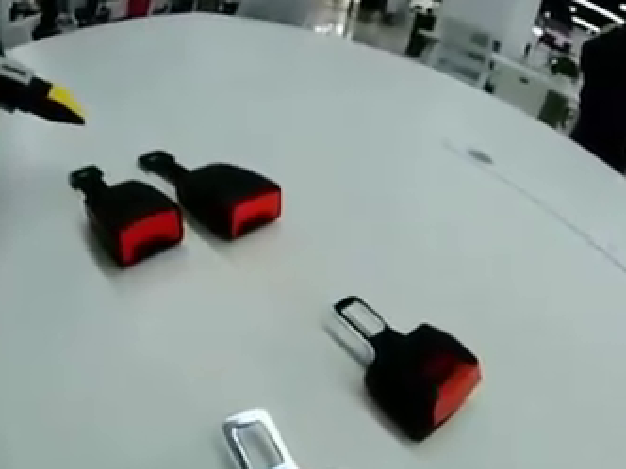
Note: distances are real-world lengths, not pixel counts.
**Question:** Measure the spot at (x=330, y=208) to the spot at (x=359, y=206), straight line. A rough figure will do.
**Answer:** 3 centimetres

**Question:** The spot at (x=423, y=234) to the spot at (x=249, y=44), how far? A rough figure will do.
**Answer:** 85 centimetres

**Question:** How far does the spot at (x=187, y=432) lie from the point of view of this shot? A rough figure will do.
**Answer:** 16 centimetres

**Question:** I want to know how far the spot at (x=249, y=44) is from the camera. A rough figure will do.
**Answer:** 97 centimetres

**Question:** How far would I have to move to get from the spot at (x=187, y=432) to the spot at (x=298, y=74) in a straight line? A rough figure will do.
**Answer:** 70 centimetres

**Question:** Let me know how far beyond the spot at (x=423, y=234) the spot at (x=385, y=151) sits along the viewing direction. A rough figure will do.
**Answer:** 14 centimetres

